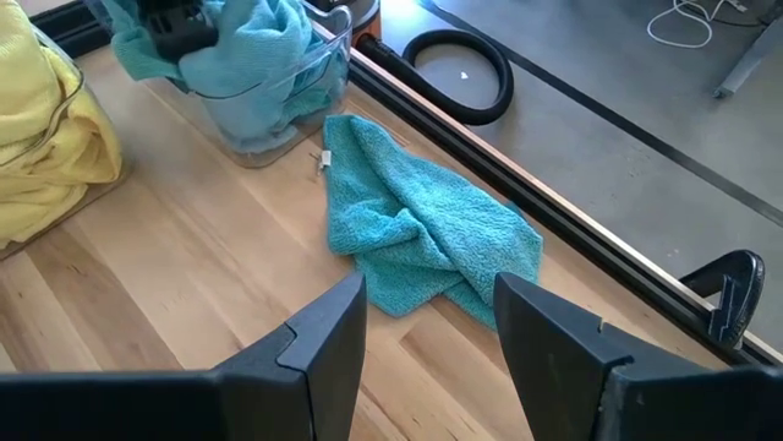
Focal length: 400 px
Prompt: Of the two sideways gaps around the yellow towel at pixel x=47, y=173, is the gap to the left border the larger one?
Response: no

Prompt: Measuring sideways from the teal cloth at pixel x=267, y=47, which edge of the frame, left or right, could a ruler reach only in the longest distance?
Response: right

